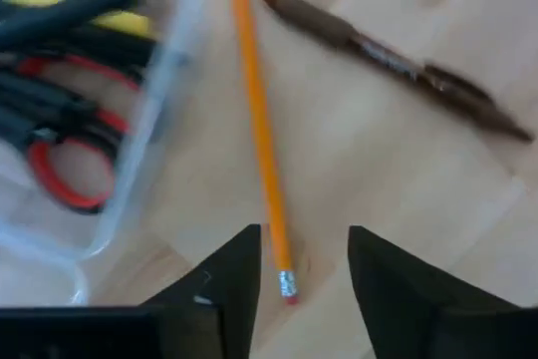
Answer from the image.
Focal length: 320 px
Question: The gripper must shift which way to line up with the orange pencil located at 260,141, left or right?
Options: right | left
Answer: left

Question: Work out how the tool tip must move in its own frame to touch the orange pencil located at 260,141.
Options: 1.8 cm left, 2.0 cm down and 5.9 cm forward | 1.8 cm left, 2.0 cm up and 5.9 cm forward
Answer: 1.8 cm left, 2.0 cm up and 5.9 cm forward

